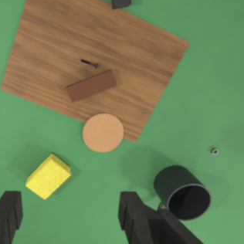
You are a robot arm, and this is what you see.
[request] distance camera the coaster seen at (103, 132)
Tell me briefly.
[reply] 47.3 cm from the camera.
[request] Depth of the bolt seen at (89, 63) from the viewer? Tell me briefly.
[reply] 42.4 cm or so.
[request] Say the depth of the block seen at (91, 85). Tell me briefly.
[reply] The depth is 42.5 cm.
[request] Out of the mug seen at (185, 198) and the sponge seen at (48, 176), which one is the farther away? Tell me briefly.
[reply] The mug is the farther one.
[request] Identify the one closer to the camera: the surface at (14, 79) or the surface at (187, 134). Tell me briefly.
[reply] It looks like the surface at (14, 79) is nearer.
